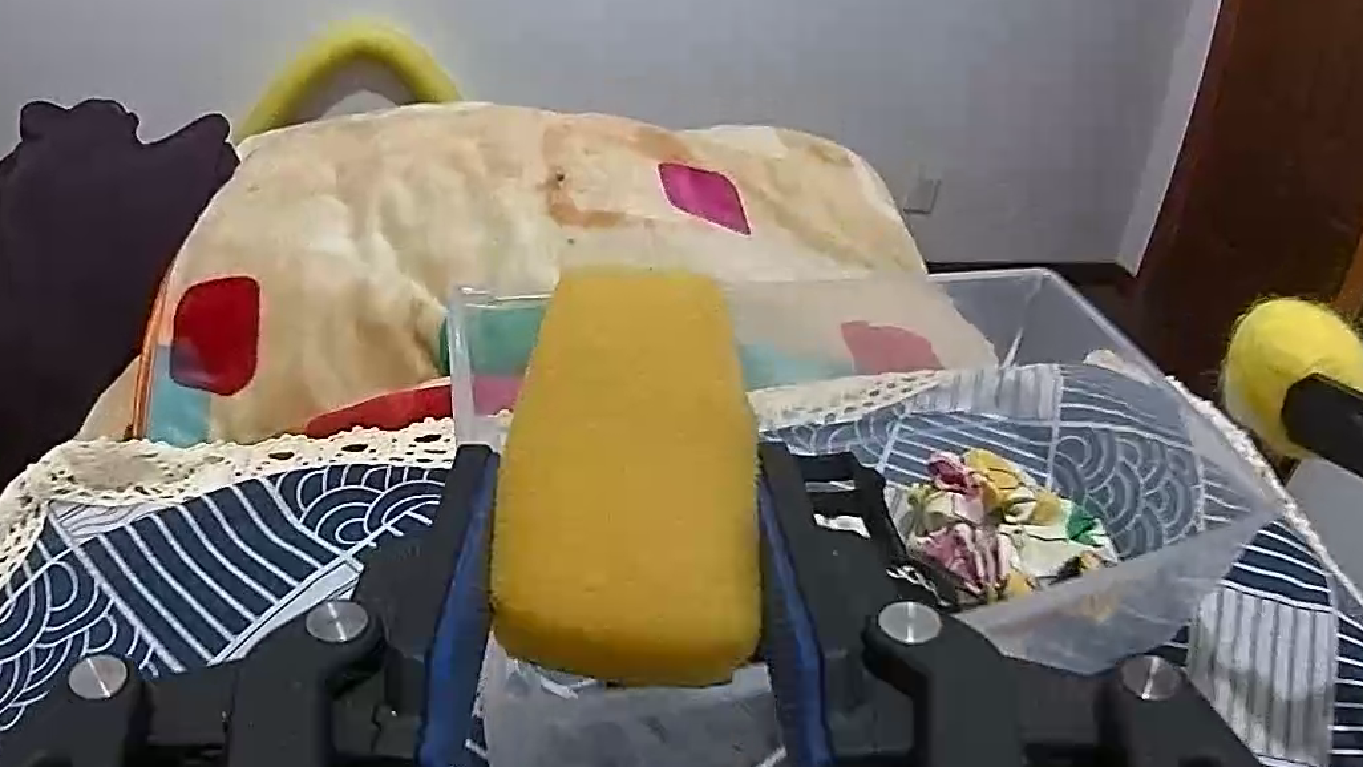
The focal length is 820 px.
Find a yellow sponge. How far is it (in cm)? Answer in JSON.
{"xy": [629, 468], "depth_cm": 10.8}
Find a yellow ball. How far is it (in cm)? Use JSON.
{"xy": [1286, 342], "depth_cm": 16.0}
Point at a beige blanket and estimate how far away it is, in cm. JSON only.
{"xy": [356, 222], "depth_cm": 63.8}
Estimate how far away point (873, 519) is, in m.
0.26
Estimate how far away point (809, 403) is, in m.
0.34
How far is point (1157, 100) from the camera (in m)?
1.95
